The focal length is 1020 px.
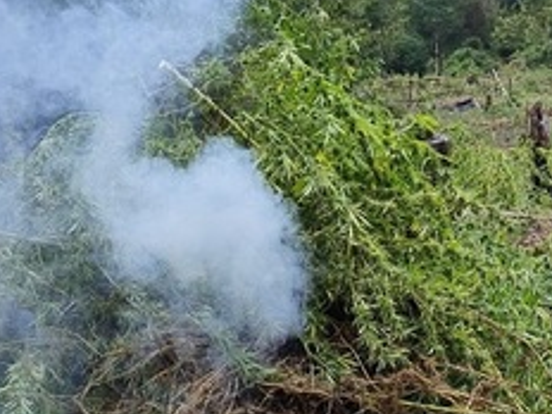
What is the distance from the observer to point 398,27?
91.9 feet

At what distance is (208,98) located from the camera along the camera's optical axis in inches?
152

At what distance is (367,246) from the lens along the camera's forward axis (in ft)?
11.6

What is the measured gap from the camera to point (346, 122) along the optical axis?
12.4ft

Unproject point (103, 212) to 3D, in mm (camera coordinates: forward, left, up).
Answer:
(3729, 616, -18)

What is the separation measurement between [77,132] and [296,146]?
0.94 m

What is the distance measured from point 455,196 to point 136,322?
1448 millimetres

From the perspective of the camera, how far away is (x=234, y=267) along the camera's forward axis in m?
3.51

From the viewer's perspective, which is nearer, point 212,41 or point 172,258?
point 172,258

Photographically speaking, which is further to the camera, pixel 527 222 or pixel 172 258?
pixel 527 222

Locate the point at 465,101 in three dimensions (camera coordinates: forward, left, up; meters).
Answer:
(24.24, -4.56, 2.55)

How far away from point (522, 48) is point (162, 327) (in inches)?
1265

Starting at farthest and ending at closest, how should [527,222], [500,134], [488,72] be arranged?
[488,72] > [500,134] > [527,222]

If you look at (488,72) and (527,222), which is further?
(488,72)

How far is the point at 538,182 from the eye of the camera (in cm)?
815

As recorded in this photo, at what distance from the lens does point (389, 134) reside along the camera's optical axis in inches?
152

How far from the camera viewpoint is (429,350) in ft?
11.9

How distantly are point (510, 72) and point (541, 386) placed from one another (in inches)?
1109

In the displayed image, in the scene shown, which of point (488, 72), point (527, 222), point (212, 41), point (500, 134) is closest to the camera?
point (212, 41)

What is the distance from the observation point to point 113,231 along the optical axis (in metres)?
3.71

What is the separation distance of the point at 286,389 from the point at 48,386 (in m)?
0.84

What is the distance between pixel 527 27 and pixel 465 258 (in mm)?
32125

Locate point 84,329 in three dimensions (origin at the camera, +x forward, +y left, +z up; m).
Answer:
(3.77, 0.68, -0.44)
